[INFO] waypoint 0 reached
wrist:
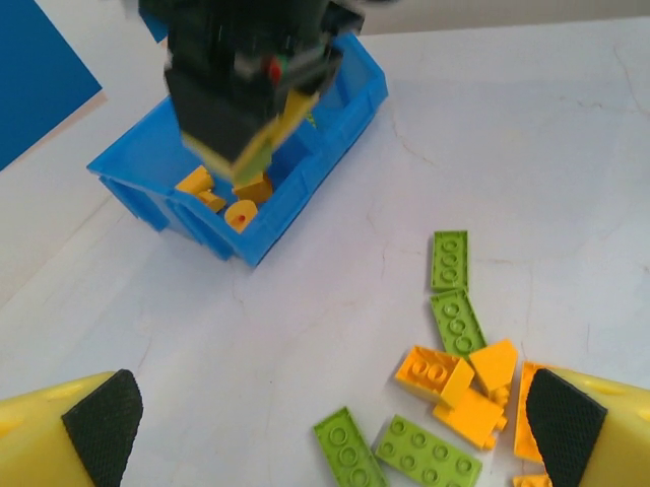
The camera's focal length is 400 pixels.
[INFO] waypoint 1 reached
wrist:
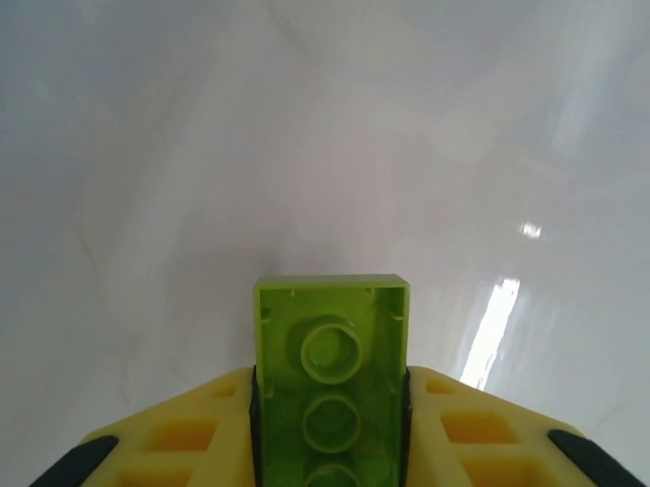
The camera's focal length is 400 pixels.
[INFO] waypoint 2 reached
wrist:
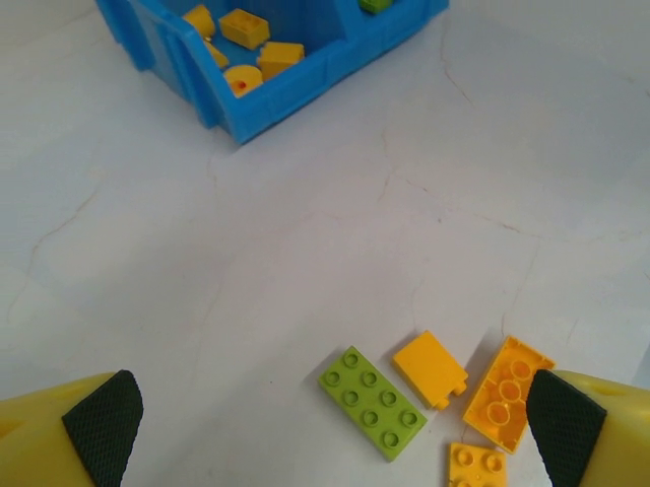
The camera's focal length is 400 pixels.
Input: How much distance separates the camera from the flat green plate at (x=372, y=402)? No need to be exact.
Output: 9 in
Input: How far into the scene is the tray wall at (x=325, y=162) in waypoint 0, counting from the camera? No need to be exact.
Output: 18 in
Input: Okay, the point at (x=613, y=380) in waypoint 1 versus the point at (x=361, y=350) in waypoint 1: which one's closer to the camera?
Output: the point at (x=361, y=350) in waypoint 1
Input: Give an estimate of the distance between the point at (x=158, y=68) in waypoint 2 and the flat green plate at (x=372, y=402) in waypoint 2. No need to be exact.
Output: 15 in
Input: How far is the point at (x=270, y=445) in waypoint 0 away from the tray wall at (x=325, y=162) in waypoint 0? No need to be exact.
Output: 12 in
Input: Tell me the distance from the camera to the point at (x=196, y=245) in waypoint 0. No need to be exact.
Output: 20 in
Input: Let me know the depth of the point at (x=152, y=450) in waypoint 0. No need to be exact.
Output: 14 in
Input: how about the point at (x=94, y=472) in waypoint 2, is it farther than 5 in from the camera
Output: no
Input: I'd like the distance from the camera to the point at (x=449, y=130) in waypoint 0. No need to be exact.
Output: 19 in
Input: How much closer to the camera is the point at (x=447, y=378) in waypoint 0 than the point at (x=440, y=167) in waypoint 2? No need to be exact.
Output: 3 in
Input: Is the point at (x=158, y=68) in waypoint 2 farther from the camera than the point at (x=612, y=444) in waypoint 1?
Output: yes
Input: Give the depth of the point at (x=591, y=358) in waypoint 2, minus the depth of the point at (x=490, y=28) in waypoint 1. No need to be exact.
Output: 4 in
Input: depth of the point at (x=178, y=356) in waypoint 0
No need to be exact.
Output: 16 in
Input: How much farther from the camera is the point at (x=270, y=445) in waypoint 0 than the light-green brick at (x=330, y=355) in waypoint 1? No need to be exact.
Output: 9 in
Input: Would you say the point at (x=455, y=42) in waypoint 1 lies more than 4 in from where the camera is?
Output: yes
